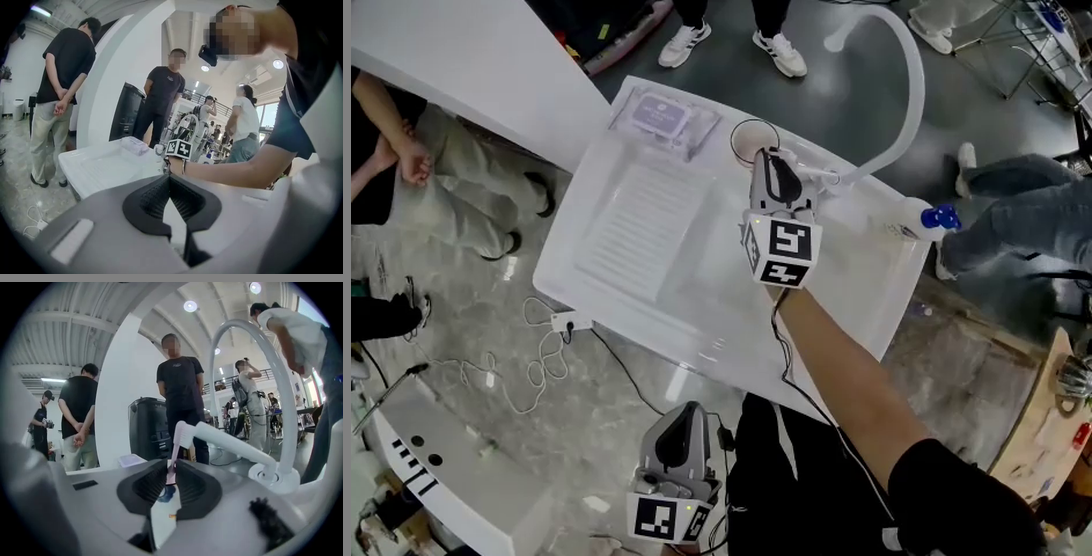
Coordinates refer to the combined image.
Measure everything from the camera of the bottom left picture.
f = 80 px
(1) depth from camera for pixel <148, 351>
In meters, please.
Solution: 1.832 m
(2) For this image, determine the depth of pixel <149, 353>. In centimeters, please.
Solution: 185.9 cm
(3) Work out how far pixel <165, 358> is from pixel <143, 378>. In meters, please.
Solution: 1.635 m
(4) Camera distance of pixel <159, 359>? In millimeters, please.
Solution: 2191 mm
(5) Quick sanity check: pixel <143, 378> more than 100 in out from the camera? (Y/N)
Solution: N
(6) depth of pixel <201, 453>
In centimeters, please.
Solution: 71.1 cm
